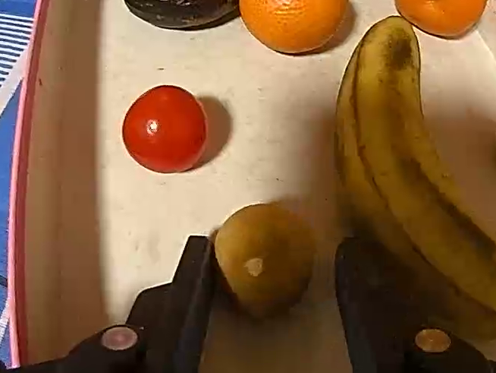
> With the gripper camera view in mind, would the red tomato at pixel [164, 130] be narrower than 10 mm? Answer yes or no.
no
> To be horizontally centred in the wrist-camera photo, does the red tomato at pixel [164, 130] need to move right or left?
right
